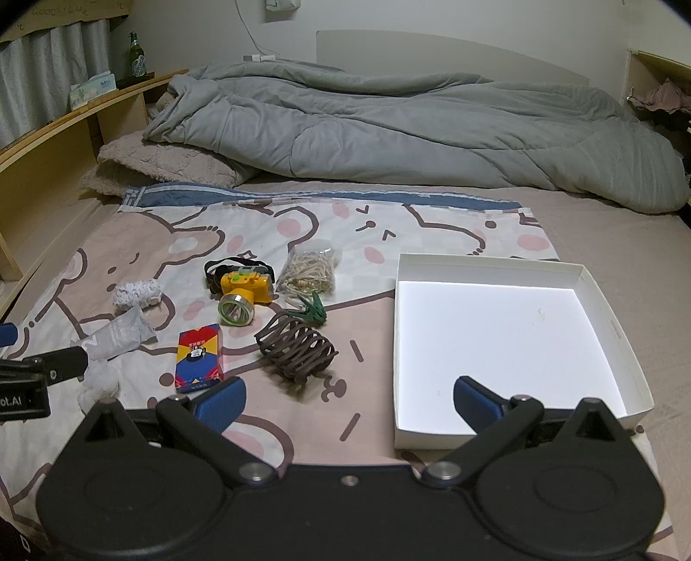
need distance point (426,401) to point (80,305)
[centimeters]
58.2 cm
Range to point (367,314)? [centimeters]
43.7 cm
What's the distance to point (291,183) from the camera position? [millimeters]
779 mm
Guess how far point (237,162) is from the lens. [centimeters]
75.6 cm
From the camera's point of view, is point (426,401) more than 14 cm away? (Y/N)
Y
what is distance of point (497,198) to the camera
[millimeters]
702 mm
